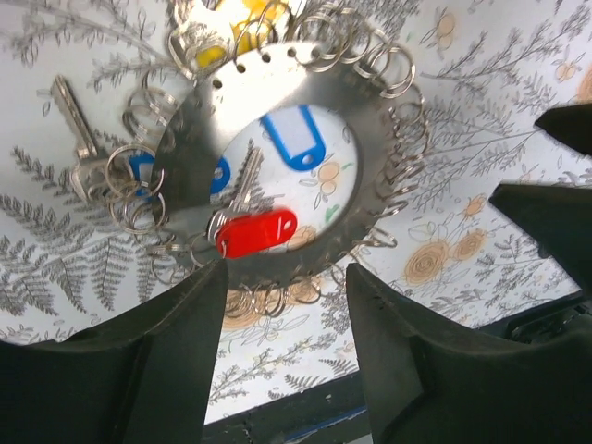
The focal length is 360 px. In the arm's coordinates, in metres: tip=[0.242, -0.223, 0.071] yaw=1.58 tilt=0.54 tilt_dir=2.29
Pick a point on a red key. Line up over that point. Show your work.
Red key: pixel (257, 232)
Where the gripper would land: (245, 213)
Offset right in the image ≈ 0.005 m
Offset up in the image ≈ -0.011 m
Image right, in the arm's axes = (cos(yaw), sin(yaw)) = (cos(1.58), sin(1.58)) = (-0.009, 1.000)
Image up, in the arm's axes = (-sin(yaw), cos(yaw)) = (-1.000, -0.009)
Move = offset right × image right + offset up × image up = 0.005 × (-0.009, 1.000) + (-0.011) × (-1.000, -0.009) = (0.011, 0.005) m
New position = tip + move = (0.242, -0.223) + (0.011, 0.005) = (0.253, -0.218) m
Length of the move = √(0.011² + 0.005²) = 0.012 m
Lined up before the move (within 0.02 m)? 0.012 < 0.02, so yes
